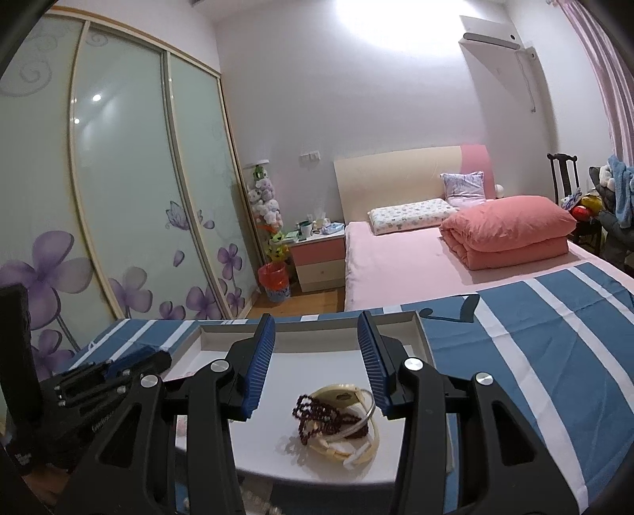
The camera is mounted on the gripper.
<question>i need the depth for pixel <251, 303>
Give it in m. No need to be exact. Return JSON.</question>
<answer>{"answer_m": 2.03}</answer>
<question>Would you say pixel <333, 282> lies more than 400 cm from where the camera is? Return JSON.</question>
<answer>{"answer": false}</answer>
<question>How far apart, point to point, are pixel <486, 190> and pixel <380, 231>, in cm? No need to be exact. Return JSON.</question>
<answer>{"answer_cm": 114}</answer>
